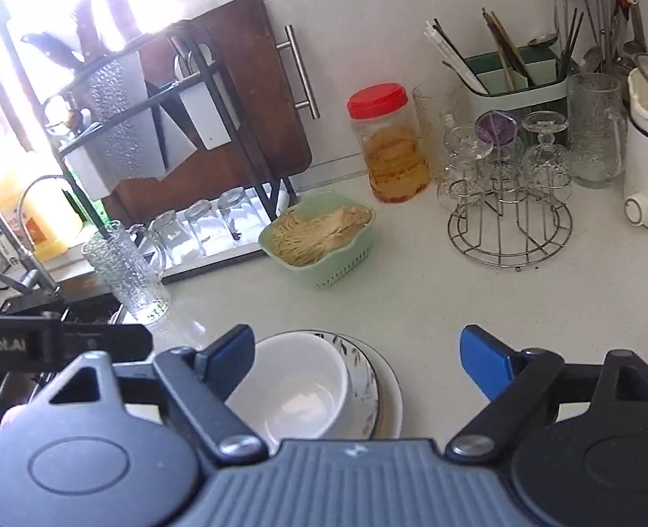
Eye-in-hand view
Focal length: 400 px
1. Could you estimate how far the spot at pixel (541, 476) is from the camera? [inches] Digits only.
1.8
2. What's the distance from my viewpoint to the spot at pixel (400, 324)? [inches] Digits only.
16.9
3. Depth order question: does the spot at pixel (93, 13) come after the spot at pixel (47, 281) going away from the camera? Write 1 for yes and 0 for no.
0
4. Give me the depth of the spot at pixel (311, 186). [inches] Digits only.
28.5
